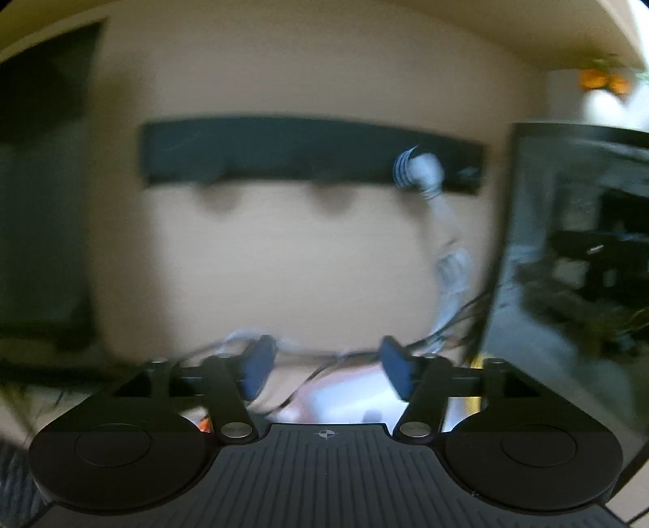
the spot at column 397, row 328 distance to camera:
18.3 inches
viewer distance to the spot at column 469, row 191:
16.5 inches
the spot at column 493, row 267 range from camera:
18.4 inches
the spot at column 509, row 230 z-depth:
14.5 inches
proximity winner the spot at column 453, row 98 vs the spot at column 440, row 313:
the spot at column 453, row 98
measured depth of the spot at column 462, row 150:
14.9 inches
